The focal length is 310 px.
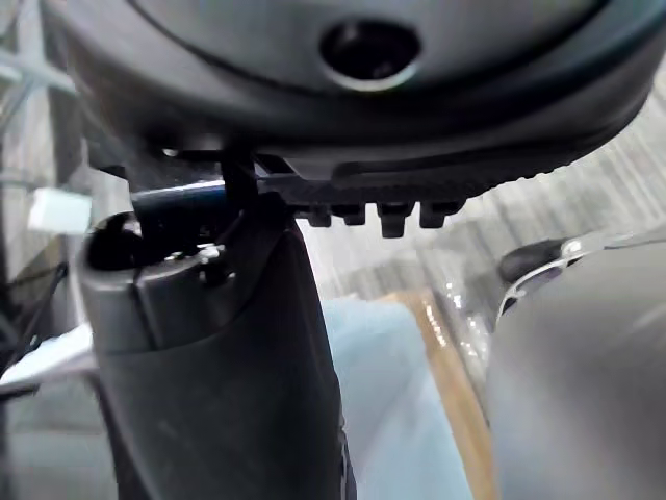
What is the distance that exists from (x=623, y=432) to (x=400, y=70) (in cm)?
17.0

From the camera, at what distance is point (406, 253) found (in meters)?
0.656

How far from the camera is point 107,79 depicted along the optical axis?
0.048m

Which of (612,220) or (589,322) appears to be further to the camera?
(612,220)

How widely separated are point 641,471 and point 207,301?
16.9cm

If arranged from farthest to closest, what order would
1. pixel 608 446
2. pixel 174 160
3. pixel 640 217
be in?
1. pixel 640 217
2. pixel 608 446
3. pixel 174 160

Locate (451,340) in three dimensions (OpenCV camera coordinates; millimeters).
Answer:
(220, 169, 623)

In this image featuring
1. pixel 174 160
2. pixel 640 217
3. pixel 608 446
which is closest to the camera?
pixel 174 160

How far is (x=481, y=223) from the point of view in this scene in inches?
23.26

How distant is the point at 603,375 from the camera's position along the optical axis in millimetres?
149

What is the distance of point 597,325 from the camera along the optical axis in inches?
6.66

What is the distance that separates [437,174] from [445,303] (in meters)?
0.611

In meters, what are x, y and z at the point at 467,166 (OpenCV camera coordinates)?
(0.026, -0.018, 0.064)

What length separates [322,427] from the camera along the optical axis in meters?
0.081

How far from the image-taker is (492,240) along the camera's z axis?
0.586 m

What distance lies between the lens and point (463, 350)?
2.051 feet

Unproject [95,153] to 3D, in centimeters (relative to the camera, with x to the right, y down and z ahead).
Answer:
(-4.8, -2.0, 6.1)

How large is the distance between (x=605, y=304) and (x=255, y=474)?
201 millimetres

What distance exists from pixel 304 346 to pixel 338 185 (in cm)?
3.9

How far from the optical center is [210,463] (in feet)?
0.200

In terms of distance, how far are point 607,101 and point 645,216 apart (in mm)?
629

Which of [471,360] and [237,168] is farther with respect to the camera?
[471,360]

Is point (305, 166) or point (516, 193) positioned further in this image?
point (516, 193)
